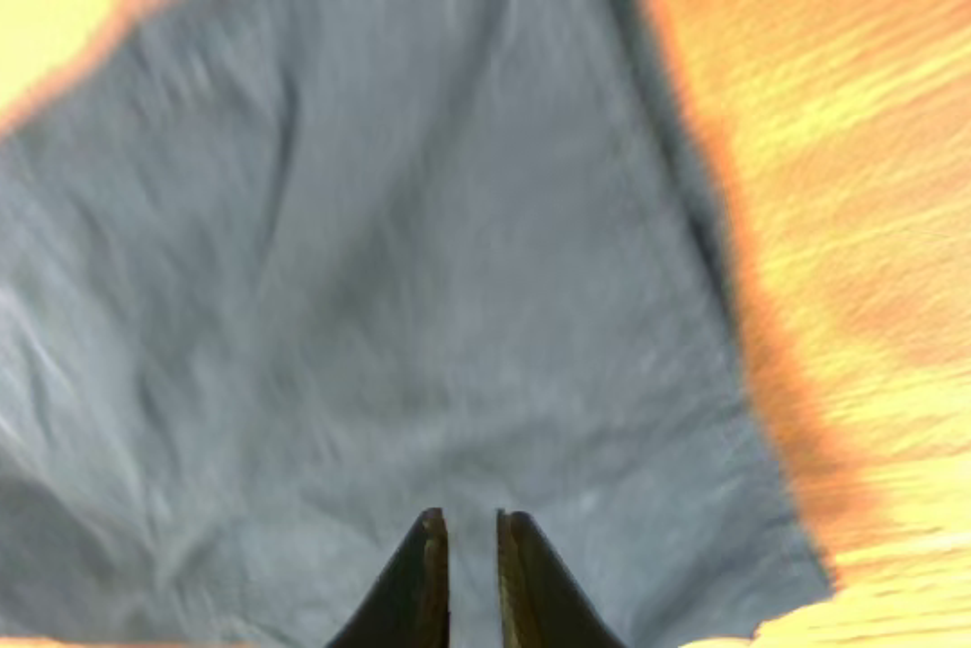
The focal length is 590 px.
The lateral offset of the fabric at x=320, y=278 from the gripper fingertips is 6.3 cm to the left.
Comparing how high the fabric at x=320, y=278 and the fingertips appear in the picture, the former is higher.
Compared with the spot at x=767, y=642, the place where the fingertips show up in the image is higher.
